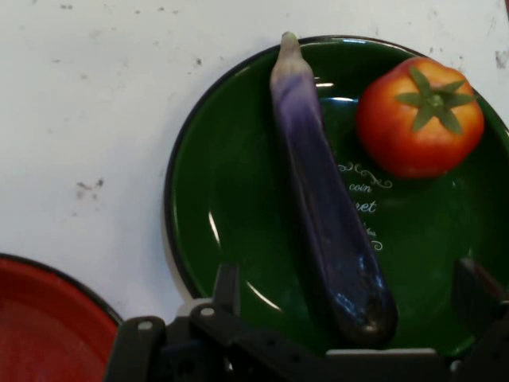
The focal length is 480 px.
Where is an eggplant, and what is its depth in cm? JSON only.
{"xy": [318, 183], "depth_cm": 28.7}
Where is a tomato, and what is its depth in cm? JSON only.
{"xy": [417, 119], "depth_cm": 27.9}
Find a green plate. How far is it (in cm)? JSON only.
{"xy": [231, 192], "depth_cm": 32.1}
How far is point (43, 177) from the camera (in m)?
0.327
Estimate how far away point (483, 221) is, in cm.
31.5
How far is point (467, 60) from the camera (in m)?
0.367
